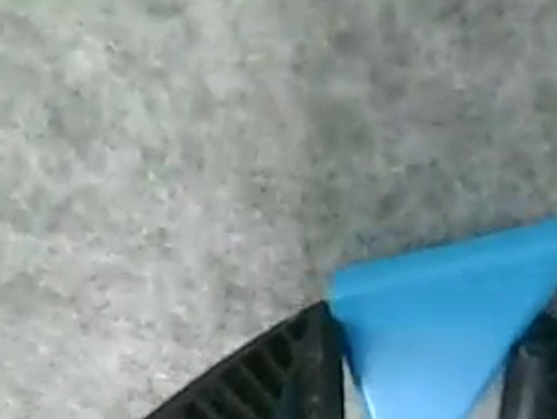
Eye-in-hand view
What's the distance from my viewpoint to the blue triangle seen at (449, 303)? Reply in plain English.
In camera coordinates, the blue triangle seen at (449, 303) has a depth of 4.5in.
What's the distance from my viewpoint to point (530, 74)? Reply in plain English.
In camera coordinates, point (530, 74) has a depth of 4.2in.
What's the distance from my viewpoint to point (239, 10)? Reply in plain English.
In camera coordinates, point (239, 10) has a depth of 4.4in.
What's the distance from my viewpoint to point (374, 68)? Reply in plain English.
In camera coordinates, point (374, 68) has a depth of 4.4in.
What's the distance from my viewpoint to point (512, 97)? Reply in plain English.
In camera coordinates, point (512, 97) has a depth of 4.2in.
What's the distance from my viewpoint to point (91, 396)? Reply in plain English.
In camera coordinates, point (91, 396) has a depth of 5.4in.
